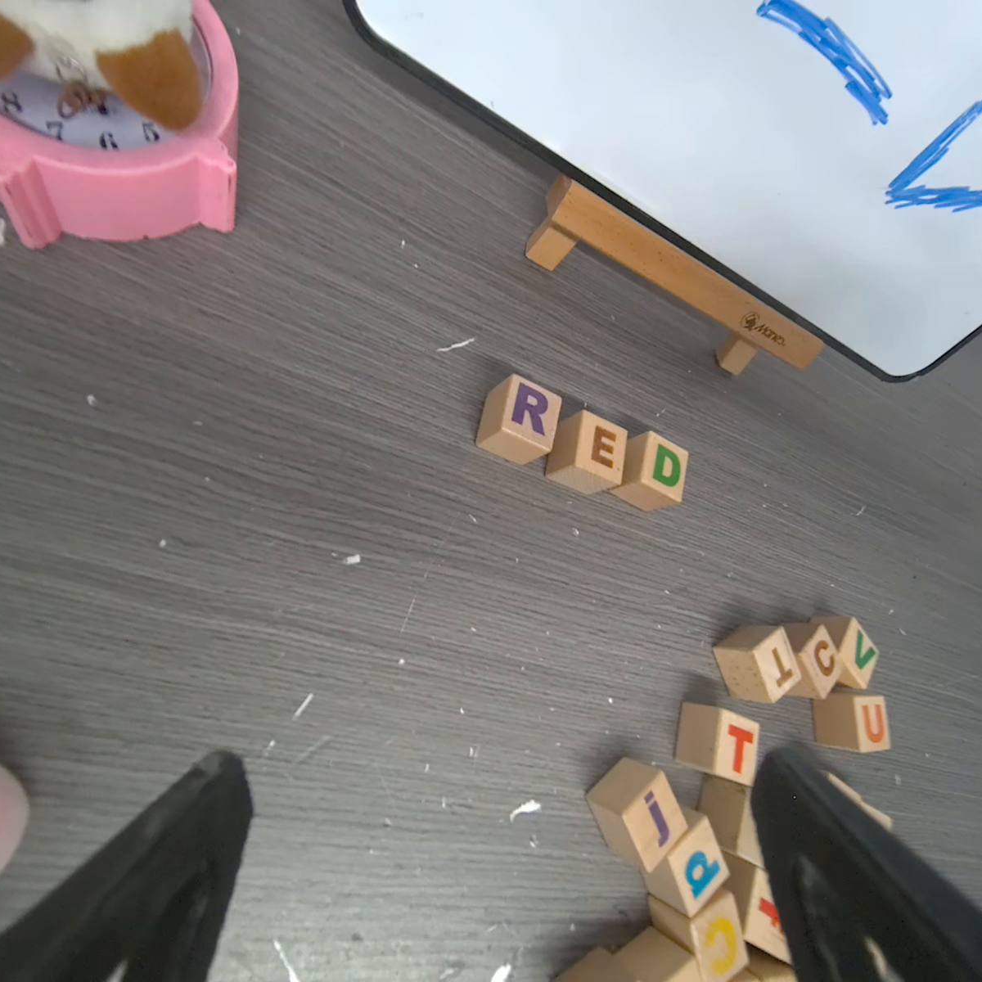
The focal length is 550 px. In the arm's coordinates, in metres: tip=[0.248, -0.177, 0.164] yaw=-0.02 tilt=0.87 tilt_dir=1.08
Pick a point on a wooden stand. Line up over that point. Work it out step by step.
Wooden stand: at (583, 219)
Spot straight below the gripper: (311, 706)
Error right in the picture ~ 0.105 m
Error up in the picture ~ 0.216 m
Picture right, in the arm's axes = (cos(yaw), sin(yaw)) = (cos(-0.02), sin(-0.02)) = (1.000, -0.020)
Picture up, in the arm's axes = (-sin(yaw), cos(yaw)) = (0.020, 1.000)
Move = error right * picture right + error up * picture up = 0.105 * (1.000, -0.020) + 0.216 * (0.020, 1.000) = (0.109, 0.214) m
New position = tip + move = (0.248, -0.177) + (0.109, 0.214) = (0.357, 0.037) m
Length of the move = sqrt(0.109**2 + 0.214**2) = 0.240 m
Lined up before the move (within 0.02 m)? 0.240 >= 0.02, so no
